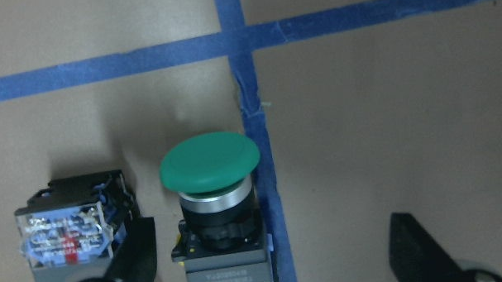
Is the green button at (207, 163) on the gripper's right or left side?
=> That's left.
